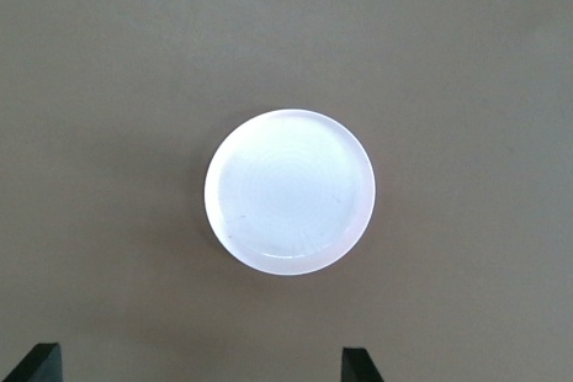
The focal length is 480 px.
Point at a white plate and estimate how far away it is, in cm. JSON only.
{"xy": [290, 189], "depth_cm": 53.1}
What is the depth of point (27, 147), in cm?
51.4
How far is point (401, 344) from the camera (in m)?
0.57
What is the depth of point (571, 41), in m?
0.50
